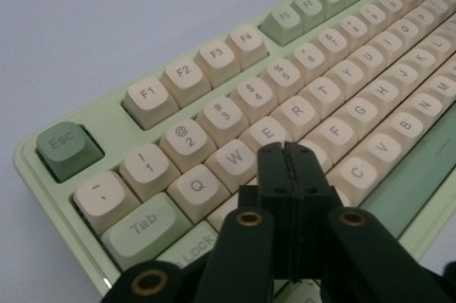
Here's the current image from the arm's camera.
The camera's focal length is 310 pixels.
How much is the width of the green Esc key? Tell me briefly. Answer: Looks like 1.8 cm.
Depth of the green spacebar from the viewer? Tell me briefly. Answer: Around 12.6 cm.
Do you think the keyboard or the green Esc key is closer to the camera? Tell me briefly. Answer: The green Esc key, by the look of it.
